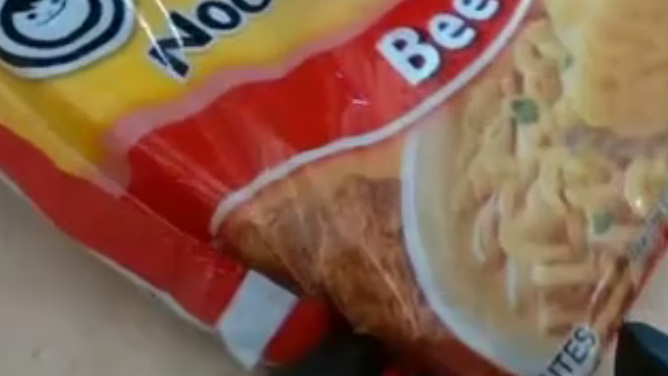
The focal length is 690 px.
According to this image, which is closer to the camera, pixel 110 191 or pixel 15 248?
pixel 110 191

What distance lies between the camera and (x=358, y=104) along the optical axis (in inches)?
3.99

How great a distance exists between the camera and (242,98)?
0.101 meters

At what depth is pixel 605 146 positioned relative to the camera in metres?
0.100

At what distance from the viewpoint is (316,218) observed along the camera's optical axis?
9.4 centimetres

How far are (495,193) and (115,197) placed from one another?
52 millimetres

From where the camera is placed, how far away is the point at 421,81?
0.103 metres

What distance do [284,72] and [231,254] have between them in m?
0.028

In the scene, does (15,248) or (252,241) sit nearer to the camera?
(252,241)

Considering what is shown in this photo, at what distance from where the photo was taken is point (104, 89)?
0.330 ft

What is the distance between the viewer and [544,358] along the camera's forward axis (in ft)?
0.292

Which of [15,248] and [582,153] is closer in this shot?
[582,153]

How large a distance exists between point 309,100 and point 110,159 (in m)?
0.028

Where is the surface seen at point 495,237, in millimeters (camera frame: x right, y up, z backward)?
(23, -7, -94)

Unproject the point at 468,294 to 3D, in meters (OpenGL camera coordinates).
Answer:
(0.018, -0.015, -0.091)

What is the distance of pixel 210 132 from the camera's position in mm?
99

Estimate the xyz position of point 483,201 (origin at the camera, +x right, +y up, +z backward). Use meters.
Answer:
(0.021, -0.002, -0.096)

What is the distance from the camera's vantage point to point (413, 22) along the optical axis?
4.23 inches

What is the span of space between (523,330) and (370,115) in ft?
0.124

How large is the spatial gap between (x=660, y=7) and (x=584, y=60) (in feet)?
0.061

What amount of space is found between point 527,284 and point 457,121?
0.026 meters
